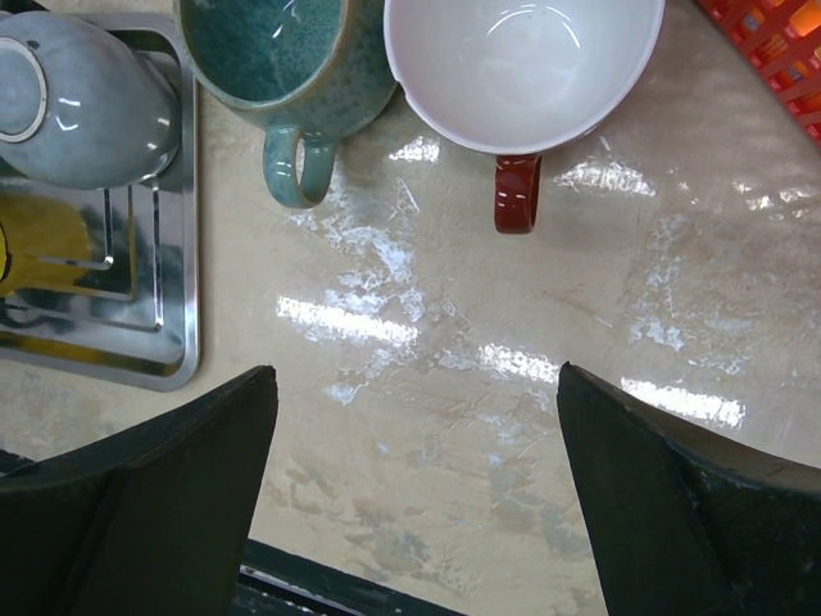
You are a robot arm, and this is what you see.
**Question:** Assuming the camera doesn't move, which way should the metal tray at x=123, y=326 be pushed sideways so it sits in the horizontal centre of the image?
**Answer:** right

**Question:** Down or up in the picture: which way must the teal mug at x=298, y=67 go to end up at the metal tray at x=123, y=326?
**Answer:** down

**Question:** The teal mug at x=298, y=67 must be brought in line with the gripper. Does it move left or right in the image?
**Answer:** right

